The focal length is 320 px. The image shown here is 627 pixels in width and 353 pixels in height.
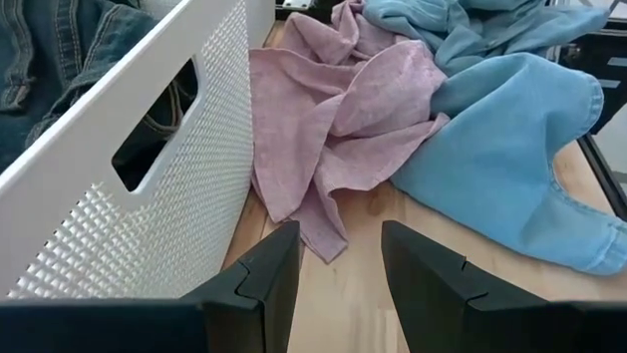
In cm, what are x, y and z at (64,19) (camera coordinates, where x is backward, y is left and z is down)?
(-18.2, 14.0, -8.8)

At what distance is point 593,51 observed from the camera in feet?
1.885

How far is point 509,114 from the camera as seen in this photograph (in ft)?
0.862

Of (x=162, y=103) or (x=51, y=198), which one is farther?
(x=162, y=103)

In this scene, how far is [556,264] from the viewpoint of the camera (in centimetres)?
30.0

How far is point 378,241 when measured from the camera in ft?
1.042

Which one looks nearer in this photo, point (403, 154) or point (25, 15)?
point (25, 15)

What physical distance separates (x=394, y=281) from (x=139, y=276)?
0.128 metres

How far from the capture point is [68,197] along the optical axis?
0.106m

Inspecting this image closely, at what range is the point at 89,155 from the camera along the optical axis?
11.1cm

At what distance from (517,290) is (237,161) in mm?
255

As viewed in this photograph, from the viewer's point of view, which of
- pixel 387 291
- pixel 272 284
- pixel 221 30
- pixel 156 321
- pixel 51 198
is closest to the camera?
pixel 156 321

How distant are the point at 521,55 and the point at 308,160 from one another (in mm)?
215

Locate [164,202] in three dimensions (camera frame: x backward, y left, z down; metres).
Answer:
(-0.171, 0.079, 0.014)

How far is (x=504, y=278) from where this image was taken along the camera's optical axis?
0.959ft

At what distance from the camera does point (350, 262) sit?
0.996 feet

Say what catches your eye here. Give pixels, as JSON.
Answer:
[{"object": "pink garment", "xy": [334, 129]}]

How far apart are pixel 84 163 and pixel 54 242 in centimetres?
2.7
